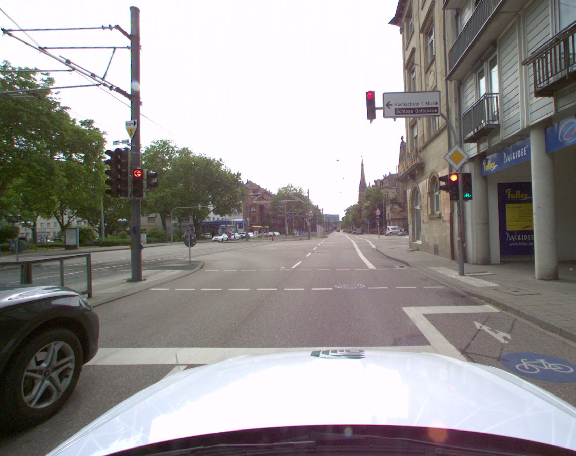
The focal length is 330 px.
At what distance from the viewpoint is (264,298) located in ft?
23.8

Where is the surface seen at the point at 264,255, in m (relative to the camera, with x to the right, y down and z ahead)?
(-1.26, 1.60, 19.87)

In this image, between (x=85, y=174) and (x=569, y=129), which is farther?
(x=85, y=174)

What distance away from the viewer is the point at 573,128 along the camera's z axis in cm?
650

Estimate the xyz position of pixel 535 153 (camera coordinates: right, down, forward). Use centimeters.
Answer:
(637, -189, 764)

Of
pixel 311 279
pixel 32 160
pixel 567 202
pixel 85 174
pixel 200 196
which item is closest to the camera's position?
pixel 311 279

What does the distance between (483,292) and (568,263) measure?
6.13 metres

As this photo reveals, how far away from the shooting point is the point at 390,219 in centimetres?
7091

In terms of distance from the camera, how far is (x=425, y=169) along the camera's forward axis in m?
16.5

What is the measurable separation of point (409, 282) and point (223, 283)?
5117mm

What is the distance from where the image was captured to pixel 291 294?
7.67 meters

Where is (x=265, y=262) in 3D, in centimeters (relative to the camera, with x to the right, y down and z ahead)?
(-93, 158, 1548)

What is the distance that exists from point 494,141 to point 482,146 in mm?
818

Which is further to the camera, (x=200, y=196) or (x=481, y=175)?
(x=200, y=196)

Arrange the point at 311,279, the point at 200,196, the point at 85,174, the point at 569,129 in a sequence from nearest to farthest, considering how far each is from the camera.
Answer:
the point at 569,129 → the point at 311,279 → the point at 85,174 → the point at 200,196

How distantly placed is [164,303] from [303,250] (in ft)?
57.9

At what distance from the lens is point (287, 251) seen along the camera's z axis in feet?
76.0

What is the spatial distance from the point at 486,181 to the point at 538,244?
4179 mm

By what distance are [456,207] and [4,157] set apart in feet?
115

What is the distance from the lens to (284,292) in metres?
7.81

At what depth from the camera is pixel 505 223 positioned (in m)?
11.2

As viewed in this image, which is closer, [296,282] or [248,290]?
[248,290]

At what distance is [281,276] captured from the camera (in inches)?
419
